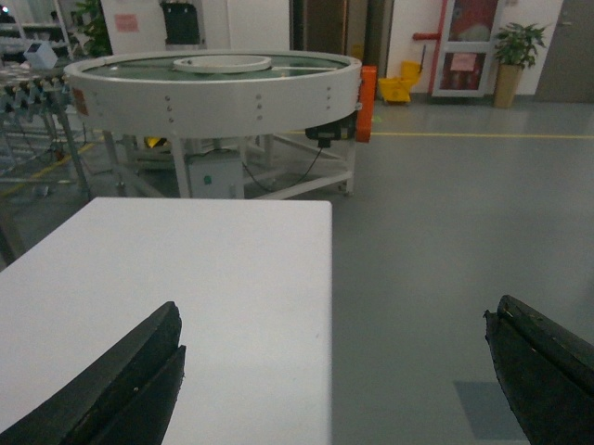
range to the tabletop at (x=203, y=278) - 54.9 cm.
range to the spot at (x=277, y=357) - 41.5 cm.
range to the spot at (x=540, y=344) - 8.3 cm.
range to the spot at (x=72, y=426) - 6.0 cm.
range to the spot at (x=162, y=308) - 9.3 cm.
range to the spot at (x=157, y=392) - 8.6 cm.
